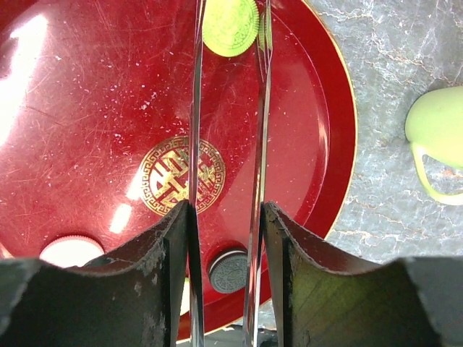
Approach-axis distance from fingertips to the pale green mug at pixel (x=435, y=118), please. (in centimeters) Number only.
12.6
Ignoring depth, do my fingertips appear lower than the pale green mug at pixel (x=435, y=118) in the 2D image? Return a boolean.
True
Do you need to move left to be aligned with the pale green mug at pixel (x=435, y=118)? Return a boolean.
False
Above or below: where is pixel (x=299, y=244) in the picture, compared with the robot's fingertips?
Below
